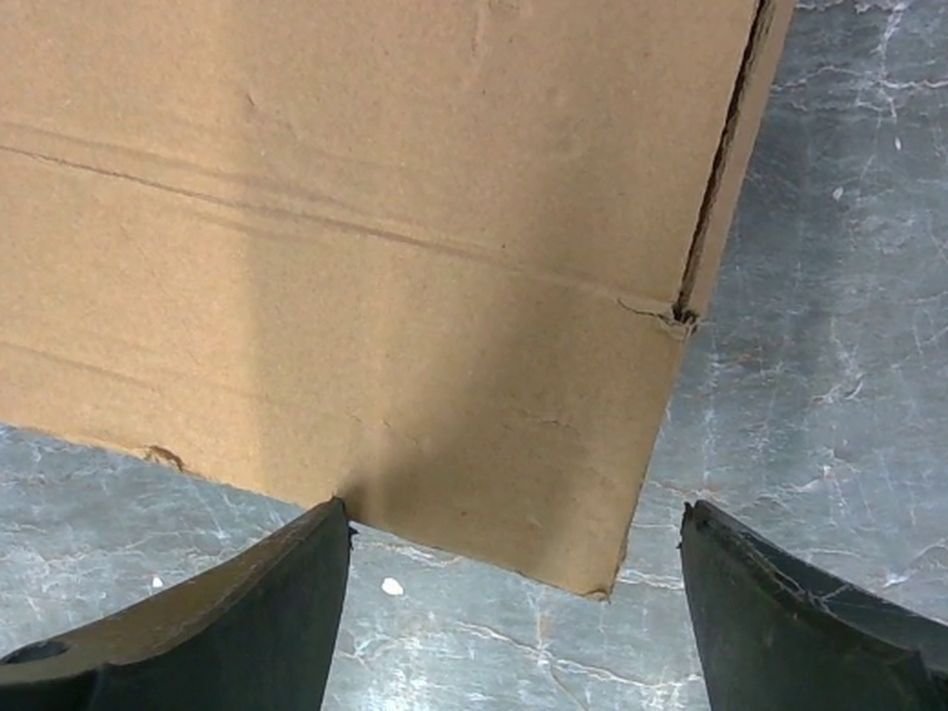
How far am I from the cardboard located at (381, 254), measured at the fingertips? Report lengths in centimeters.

5.9 centimeters, roughly.

